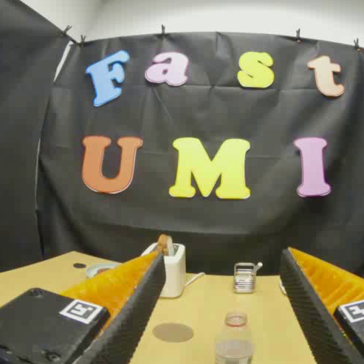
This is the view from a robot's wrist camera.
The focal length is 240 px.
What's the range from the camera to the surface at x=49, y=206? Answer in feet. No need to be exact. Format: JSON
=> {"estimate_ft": 4}
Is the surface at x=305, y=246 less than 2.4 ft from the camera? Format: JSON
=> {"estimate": false}
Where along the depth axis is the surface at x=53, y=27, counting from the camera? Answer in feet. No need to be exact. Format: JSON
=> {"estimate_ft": 4}
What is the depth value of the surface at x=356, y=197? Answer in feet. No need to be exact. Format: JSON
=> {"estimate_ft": 3}
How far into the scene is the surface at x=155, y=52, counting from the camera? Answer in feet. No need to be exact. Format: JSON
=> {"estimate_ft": 4}
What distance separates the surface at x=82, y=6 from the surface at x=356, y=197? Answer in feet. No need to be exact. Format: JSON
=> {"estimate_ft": 11}
